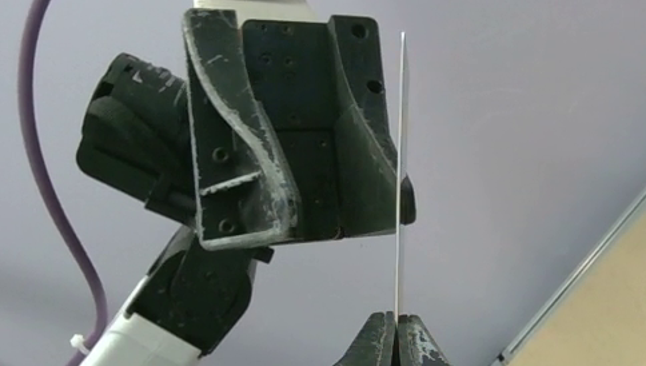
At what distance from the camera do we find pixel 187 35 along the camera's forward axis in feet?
0.818

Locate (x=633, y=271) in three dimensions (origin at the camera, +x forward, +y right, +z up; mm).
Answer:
(598, 345, -98)

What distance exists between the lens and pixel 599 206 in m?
0.722

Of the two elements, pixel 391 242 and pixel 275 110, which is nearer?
pixel 275 110

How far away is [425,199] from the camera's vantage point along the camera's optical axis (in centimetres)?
70.2

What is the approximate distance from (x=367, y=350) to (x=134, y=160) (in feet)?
0.830

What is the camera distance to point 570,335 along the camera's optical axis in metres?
0.620

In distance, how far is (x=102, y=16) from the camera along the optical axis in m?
0.624

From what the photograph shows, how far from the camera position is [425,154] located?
0.689 meters

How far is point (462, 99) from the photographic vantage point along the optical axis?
2.218ft

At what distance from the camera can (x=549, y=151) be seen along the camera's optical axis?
0.699 m

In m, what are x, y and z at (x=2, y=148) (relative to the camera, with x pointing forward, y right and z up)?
(0.649, -0.326, 0.033)

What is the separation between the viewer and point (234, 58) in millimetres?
245

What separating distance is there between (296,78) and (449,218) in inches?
18.88

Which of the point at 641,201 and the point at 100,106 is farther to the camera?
the point at 641,201

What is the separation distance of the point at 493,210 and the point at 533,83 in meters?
0.162

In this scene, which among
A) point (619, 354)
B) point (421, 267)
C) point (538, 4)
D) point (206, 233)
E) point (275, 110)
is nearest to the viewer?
point (206, 233)

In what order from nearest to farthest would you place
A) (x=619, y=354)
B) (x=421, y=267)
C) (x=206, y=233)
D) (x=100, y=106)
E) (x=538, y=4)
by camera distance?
(x=206, y=233) → (x=100, y=106) → (x=619, y=354) → (x=538, y=4) → (x=421, y=267)

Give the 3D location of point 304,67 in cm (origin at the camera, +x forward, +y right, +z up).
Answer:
(27.1, -0.7, 5.2)

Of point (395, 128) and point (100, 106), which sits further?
point (395, 128)

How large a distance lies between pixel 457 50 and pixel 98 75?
384mm

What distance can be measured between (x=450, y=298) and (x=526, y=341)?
0.112 m

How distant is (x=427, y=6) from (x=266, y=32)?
0.425 metres
